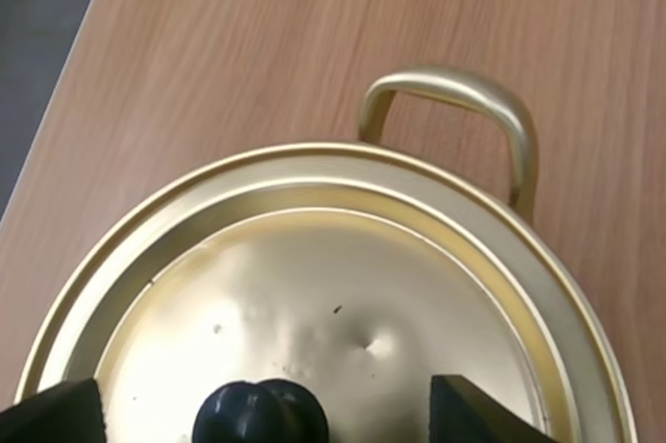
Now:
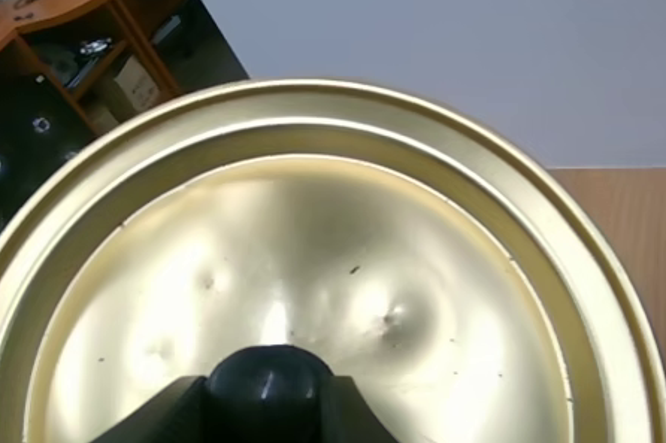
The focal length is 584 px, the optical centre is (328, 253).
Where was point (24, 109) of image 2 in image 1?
out of view
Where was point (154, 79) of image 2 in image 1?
out of view
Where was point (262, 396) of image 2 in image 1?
moved
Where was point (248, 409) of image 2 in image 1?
moved
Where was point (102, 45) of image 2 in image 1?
out of view
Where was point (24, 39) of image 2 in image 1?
out of view
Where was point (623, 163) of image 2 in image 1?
out of view
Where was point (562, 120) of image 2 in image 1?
out of view
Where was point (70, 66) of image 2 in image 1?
out of view
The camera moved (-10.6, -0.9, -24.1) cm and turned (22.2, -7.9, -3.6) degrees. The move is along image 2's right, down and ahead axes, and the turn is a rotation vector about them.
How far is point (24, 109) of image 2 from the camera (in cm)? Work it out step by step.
Same point in image 1: out of view, so can't triangulate
Depth ≈ 188.4 cm
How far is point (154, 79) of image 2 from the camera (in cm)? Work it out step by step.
Same point in image 1: out of view, so can't triangulate
Depth ≈ 238.9 cm
